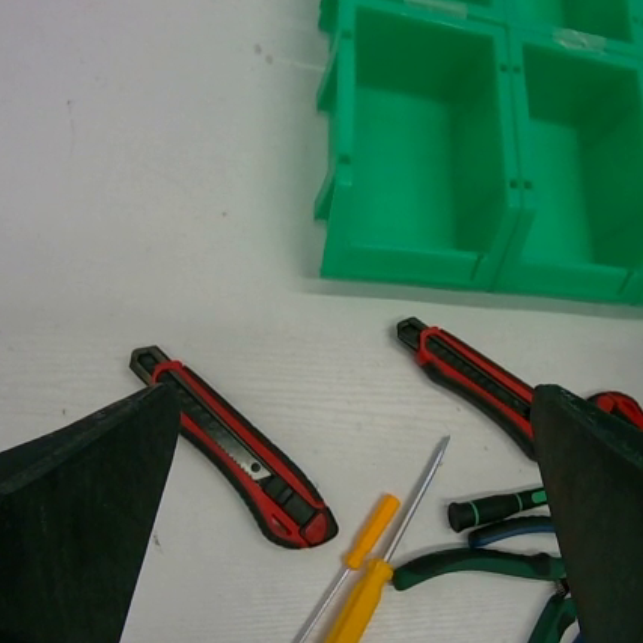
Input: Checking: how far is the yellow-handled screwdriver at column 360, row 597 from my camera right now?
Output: 344 mm
